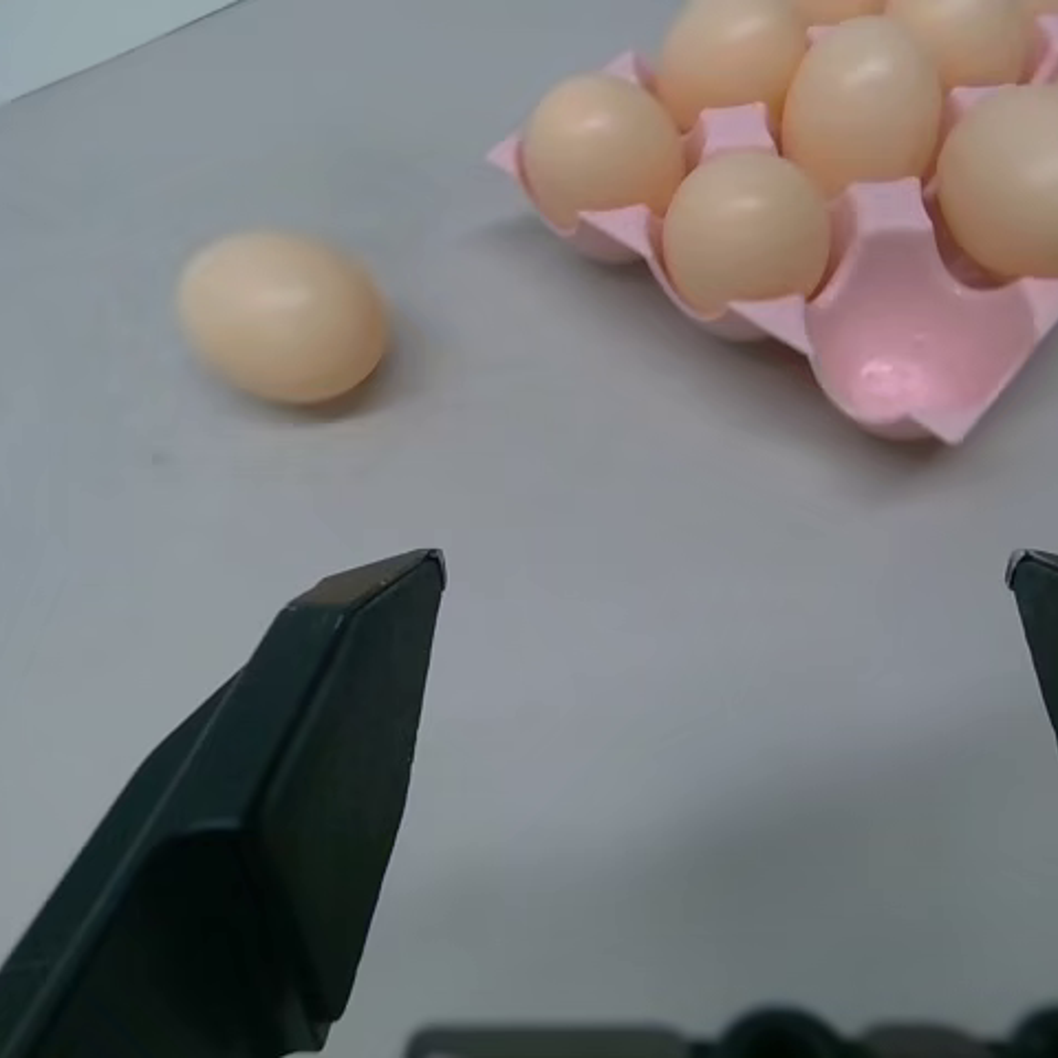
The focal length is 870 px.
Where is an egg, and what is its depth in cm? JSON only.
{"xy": [746, 236], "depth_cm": 18.3}
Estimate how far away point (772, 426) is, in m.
0.203
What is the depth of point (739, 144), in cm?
20.8
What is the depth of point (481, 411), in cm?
20.5
